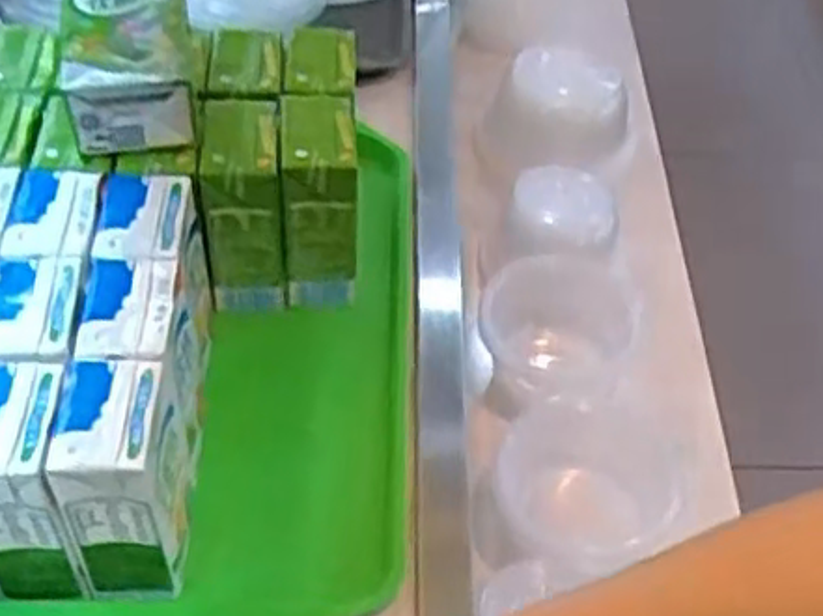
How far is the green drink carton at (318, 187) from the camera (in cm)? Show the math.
Edges: (317, 95), (317, 304)
True span ≈ 12.2 cm
Span in the image = 304 − 95 = 209 px
Focal length ≈ 1100 px
Distance = focal length × true span / span in the image = 1100 × 12.2 / 209 = 64.2 cm
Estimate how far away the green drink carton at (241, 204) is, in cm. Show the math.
Edges: (237, 99), (244, 308)
True span ≈ 12.1 cm
Span in the image = √((244 − 237)² + (308 − 99)²) = 209 px
Distance = focal length × true span / span in the image = 1100 × 12.1 / 209 = 63.7 cm
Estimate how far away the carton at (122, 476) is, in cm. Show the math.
Edges: (134, 359), (104, 595)
True span ≈ 11.1 cm
Span in the image = √((134 − 104)² + (595 − 359)²) = 238 px
Distance = focal length × true span / span in the image = 1100 × 11.1 / 238 = 51.3 cm
